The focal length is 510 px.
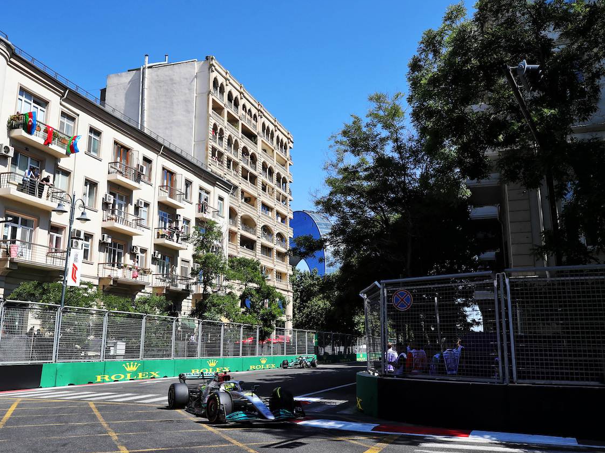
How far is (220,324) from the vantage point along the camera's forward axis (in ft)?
90.5

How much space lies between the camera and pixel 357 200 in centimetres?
2767

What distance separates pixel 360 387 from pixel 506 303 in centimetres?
420

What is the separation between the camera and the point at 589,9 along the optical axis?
13319 millimetres

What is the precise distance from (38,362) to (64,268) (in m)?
11.0

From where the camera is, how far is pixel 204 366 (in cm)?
2524

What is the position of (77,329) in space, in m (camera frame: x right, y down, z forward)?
(-8.19, 3.75, 18.54)

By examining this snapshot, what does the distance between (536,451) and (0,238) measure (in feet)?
83.8

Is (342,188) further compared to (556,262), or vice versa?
(342,188)

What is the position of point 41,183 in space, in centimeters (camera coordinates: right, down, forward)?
(-1373, -227, 2684)

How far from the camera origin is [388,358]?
35.2 ft

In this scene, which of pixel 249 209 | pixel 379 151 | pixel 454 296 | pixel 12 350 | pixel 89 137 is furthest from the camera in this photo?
pixel 249 209

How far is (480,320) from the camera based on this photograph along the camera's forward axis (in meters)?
9.40

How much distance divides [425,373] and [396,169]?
53.4 feet

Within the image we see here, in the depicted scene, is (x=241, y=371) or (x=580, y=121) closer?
(x=580, y=121)

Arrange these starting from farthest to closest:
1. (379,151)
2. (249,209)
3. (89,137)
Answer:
(249,209), (89,137), (379,151)

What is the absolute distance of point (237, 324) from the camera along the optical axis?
2976 cm

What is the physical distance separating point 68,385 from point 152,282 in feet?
59.3

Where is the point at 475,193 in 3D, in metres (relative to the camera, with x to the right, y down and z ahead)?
(8.18, -1.58, 24.15)

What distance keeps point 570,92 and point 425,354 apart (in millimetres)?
8588

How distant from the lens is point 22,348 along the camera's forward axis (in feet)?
54.2

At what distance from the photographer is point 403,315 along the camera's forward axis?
10383mm
